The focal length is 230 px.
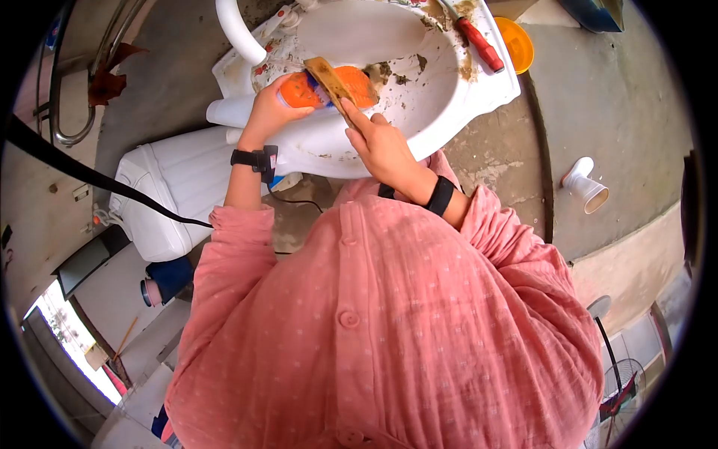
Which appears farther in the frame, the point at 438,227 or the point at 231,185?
the point at 231,185

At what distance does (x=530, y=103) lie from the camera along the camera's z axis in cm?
79.1

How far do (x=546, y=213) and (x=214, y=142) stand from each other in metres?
1.722

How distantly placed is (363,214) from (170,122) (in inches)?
28.11

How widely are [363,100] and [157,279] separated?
265.4 cm

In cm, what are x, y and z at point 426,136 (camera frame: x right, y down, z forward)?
(14.5, -14.0, 40.1)

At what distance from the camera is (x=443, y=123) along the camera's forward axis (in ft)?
1.246

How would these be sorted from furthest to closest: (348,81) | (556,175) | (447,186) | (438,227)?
(556,175)
(348,81)
(447,186)
(438,227)

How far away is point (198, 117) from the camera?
57.7 centimetres

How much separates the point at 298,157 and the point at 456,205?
35.2 centimetres

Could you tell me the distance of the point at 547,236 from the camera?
1025mm

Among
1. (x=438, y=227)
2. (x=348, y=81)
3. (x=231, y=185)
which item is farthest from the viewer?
(x=348, y=81)

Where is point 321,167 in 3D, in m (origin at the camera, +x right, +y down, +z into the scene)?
(-0.060, -0.091, 0.481)

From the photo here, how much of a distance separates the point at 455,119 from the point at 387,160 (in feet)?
0.639

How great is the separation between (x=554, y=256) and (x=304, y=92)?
1.406 ft

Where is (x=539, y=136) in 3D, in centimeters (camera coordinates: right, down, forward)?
(97.3, -37.5, 83.3)

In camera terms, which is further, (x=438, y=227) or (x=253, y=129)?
(x=253, y=129)

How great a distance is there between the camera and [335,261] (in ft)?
0.719

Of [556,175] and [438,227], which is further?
[556,175]

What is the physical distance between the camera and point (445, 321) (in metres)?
0.145

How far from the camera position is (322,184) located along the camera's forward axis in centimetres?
138.8

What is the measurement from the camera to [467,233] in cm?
26.0

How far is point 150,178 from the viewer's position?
55.3 centimetres
